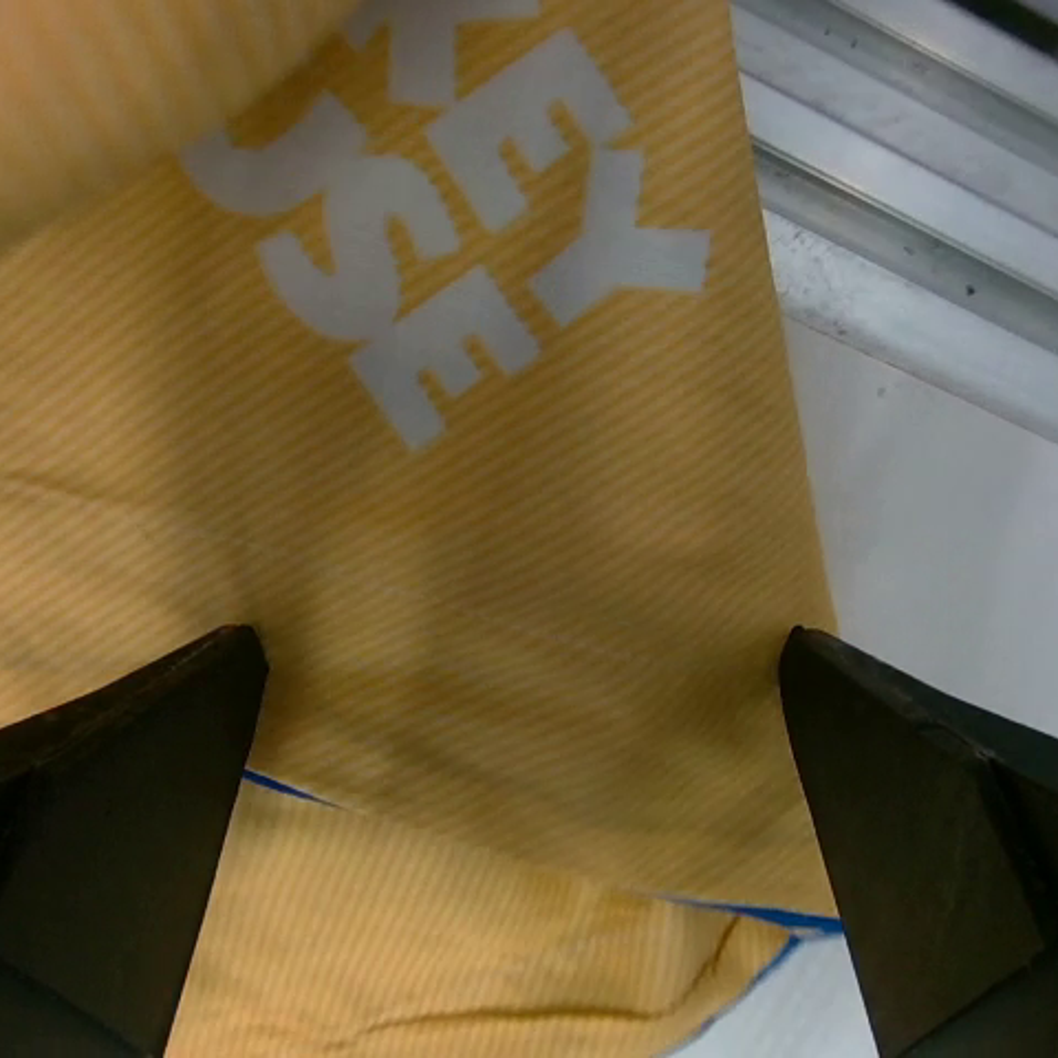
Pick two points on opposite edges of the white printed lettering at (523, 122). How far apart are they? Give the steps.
Physical span: about 1.6 cm
Edge pixels: (492, 78), (552, 162)
Span in the image = sqrt((552 - 492)^2 + (162 - 78)^2) = 103 px
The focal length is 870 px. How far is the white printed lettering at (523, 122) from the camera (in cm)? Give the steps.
Distance = focal length * physical span / span in the image = 870 * 1.6 / 103 = 13.5 cm
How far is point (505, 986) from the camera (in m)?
0.172
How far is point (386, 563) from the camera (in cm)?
14.2
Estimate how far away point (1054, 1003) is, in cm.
7.3
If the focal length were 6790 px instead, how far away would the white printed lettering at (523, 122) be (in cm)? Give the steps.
Distance = focal length * physical span / span in the image = 6790 * 1.6 / 103 = 105.5 cm
